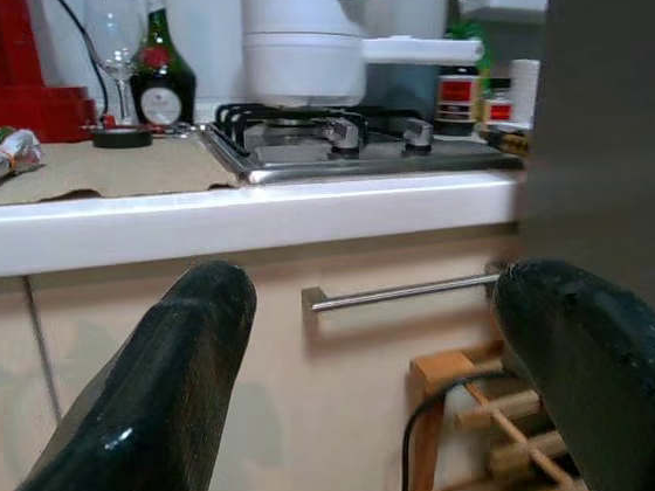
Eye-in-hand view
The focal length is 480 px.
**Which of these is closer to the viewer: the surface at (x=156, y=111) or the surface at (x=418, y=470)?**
The surface at (x=418, y=470).

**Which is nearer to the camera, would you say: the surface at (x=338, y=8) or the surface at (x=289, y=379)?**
The nearer one is the surface at (x=289, y=379).

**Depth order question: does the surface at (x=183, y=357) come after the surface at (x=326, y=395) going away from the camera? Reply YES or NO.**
NO.

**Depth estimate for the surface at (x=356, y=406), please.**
Close to 42.0 centimeters.

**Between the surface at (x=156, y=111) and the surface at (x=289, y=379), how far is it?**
approx 48.7 centimeters

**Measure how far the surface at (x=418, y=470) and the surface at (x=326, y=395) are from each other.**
The distance is about 12.3 centimeters.

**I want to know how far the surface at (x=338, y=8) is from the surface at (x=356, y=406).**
That's roughly 50.4 centimeters.

